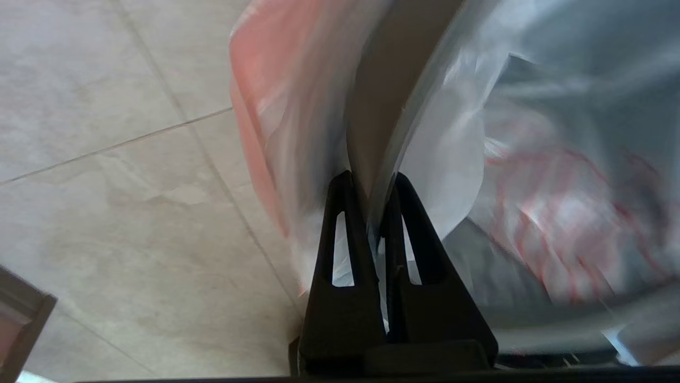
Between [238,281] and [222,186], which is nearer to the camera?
[222,186]

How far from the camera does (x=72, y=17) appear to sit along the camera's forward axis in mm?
299

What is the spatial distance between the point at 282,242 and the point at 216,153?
0.558ft

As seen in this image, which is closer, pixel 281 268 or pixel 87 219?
pixel 87 219

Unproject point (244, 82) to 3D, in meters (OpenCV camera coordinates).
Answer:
(-0.097, -0.116, 0.350)

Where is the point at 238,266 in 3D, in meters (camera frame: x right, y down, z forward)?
(-0.153, 0.107, 0.521)

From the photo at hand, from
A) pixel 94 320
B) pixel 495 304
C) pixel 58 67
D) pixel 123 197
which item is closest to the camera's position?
pixel 495 304

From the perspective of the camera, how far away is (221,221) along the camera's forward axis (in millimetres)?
465

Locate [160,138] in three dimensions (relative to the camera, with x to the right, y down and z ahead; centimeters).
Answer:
(-19.8, -6.3, 37.8)

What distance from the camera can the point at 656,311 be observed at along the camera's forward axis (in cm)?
17.6

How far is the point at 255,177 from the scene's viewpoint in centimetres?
43.4

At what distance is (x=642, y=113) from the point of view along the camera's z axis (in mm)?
186

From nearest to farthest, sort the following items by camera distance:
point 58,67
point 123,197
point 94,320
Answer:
point 58,67 → point 123,197 → point 94,320

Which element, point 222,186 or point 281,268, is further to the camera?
point 281,268

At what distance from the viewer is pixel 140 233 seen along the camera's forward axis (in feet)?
1.490

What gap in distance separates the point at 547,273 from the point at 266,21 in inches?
11.95

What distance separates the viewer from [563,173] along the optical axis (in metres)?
0.205

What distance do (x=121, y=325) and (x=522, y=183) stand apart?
614 mm

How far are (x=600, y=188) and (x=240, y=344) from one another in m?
0.627

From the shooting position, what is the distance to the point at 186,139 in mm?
385

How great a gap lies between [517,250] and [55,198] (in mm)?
484

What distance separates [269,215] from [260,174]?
6.9cm

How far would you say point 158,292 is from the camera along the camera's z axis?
0.522 meters
